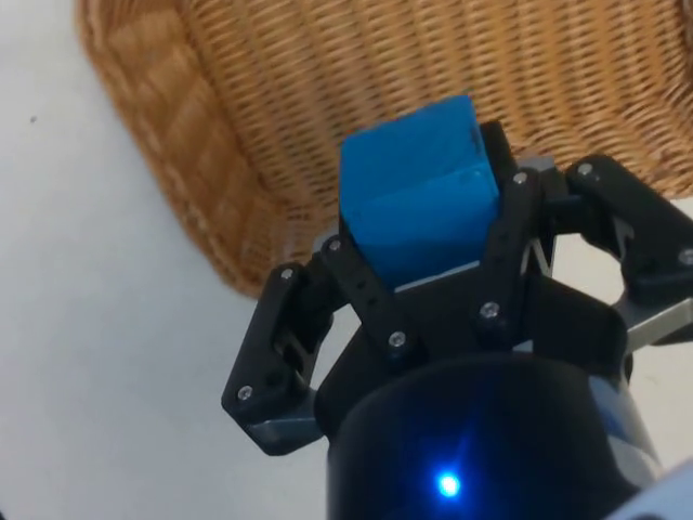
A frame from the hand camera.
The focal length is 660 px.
**please estimate depth for the spot at (x=195, y=167)
Roughly is fine.**
34 centimetres

**camera to the spot at (x=175, y=365) distance pls
Roughly is fine.**
48 centimetres

**Quick check: how far is the spot at (x=525, y=465) from the spot at (x=263, y=421)? Roughly is fine.**
7 centimetres

**Report the depth value at the spot at (x=667, y=265). Roughly is fine.**
15 centimetres

**Work out which of the cube at (x=416, y=205) and the spot at (x=525, y=465) is closer to the camera.**
the spot at (x=525, y=465)

**Depth order question: does the spot at (x=139, y=468) come after the spot at (x=91, y=173) going away from the camera? Write 1 for yes and 0 for no.**
1

**Estimate depth: the spot at (x=263, y=421). Roughly is fine.**
16 centimetres

